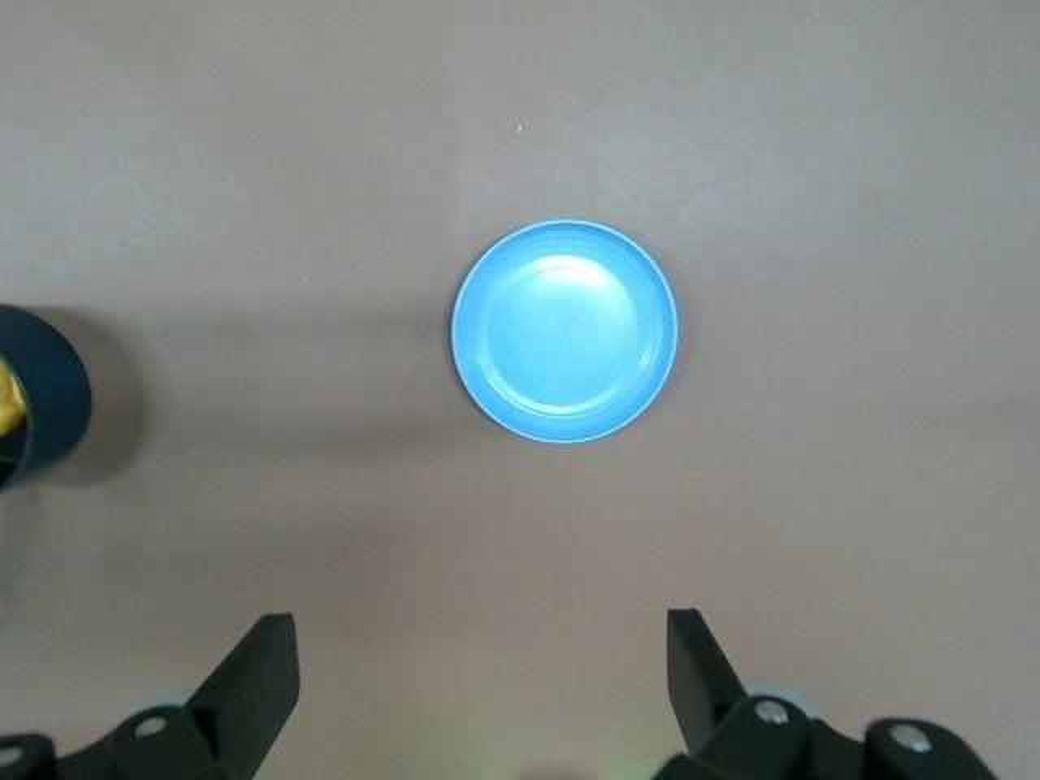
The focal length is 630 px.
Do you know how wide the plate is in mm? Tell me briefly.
Somewhere near 198 mm.
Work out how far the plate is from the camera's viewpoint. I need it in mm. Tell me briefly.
Roughly 566 mm from the viewpoint.
